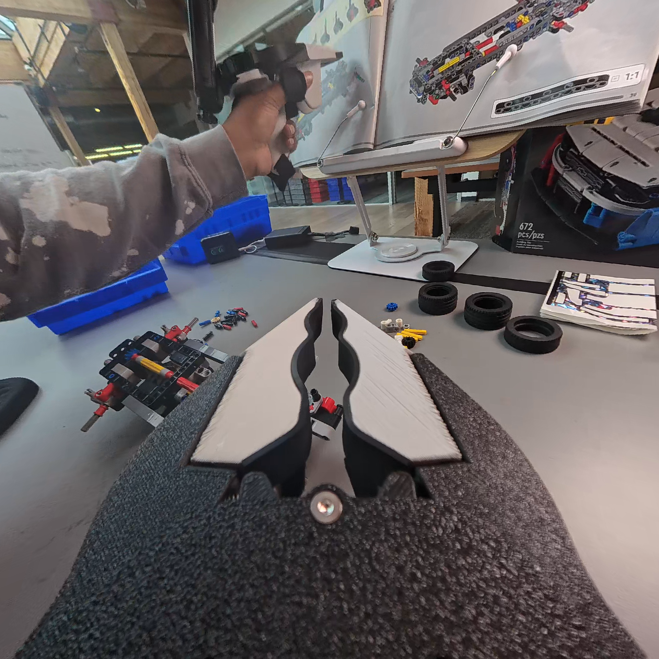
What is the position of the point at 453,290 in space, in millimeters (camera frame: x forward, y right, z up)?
(320, 144, 45)

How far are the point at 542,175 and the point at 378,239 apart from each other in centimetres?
28.5

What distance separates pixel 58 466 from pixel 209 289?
0.352 m

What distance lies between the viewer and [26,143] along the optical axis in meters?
1.720

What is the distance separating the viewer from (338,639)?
38 millimetres

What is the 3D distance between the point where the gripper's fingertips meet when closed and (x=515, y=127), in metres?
0.304

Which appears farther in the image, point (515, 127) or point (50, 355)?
point (50, 355)

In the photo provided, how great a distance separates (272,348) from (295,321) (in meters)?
0.019

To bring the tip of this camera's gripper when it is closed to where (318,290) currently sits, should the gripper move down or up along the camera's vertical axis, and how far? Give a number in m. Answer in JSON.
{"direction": "up", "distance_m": 0.046}

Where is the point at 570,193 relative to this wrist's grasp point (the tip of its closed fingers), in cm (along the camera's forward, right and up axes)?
(19.0, 29.9, 15.5)

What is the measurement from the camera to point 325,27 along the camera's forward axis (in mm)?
392

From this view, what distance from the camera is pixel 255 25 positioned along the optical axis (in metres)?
3.901

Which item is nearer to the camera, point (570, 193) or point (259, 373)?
point (259, 373)

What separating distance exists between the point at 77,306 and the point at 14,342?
136 mm

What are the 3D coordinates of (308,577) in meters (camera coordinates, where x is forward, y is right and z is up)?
(0.043, -0.003, -0.039)

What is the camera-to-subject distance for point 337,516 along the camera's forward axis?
0.051 metres

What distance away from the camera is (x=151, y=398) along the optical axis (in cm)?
21.6

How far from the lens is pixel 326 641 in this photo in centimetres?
3.8

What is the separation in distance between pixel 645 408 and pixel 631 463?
5.1 centimetres

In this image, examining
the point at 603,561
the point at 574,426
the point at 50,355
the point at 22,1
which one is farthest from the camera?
the point at 22,1

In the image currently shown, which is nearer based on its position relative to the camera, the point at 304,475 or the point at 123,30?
the point at 304,475

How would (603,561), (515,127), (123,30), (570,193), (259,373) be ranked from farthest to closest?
(123,30) → (570,193) → (515,127) → (603,561) → (259,373)

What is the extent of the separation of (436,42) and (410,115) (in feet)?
0.235

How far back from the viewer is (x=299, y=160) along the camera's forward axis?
0.469 metres

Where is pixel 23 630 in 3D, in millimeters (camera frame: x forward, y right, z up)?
(148, -164, -161)

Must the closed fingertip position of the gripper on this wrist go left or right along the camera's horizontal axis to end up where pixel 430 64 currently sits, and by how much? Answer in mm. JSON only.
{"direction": "right", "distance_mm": 116}

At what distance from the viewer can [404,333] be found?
298 mm
